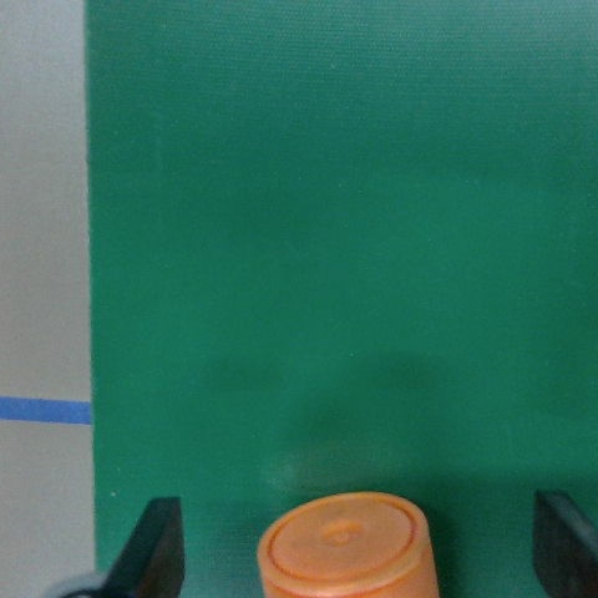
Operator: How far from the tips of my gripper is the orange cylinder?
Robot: 10 millimeters
